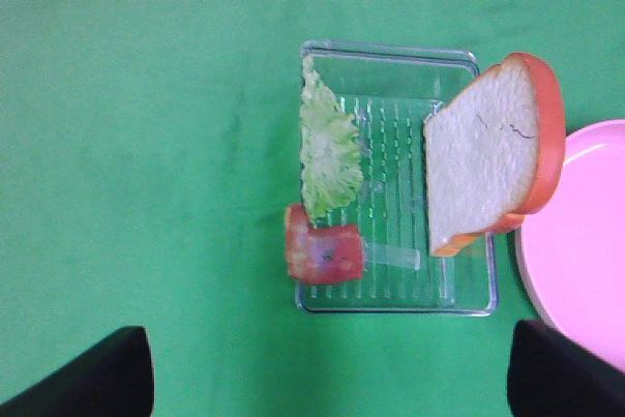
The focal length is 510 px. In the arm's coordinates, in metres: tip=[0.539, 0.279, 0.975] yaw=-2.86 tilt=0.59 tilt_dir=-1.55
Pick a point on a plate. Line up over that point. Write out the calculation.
Plate: at (600, 238)
Going straight down, the gripper lands at: (258, 340)
Error right in the image ≈ 0.270 m
Error up in the image ≈ 0.084 m
Image right, in the arm's axes = (cos(yaw), sin(yaw)) = (cos(-2.86), sin(-2.86)) = (-0.961, -0.278)
Image up, in the arm's axes = (-sin(yaw), cos(yaw)) = (0.278, -0.961)
Move = error right × image right + error up × image up = 0.270 × (-0.961, -0.278) + 0.084 × (0.278, -0.961) = (-0.236, -0.156) m
Goal = tip + move = (0.539, 0.279) + (-0.236, -0.156) = (0.303, 0.123) m
Distance to move = √((-0.236)² + (-0.156)²) = 0.283 m
Lined up to begin with (within 0.02 m)? 0.283 ≥ 0.02, so no
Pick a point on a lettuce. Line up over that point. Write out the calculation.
Lettuce: at (329, 155)
Going straight down, the gripper lands at: (258, 340)
Error right in the image ≈ 0.047 m
Error up in the image ≈ 0.137 m
Image right, in the arm's axes = (cos(yaw), sin(yaw)) = (cos(-2.86), sin(-2.86)) = (-0.961, -0.278)
Image up, in the arm's axes = (-sin(yaw), cos(yaw)) = (0.278, -0.961)
Move = error right × image right + error up × image up = 0.047 × (-0.961, -0.278) + 0.137 × (0.278, -0.961) = (-0.007, -0.145) m
Goal = tip + move = (0.539, 0.279) + (-0.007, -0.145) = (0.532, 0.134) m
Distance to move = √((-0.007)² + (-0.145)²) = 0.145 m
Lined up to begin with (within 0.02 m)? 0.145 ≥ 0.02, so no
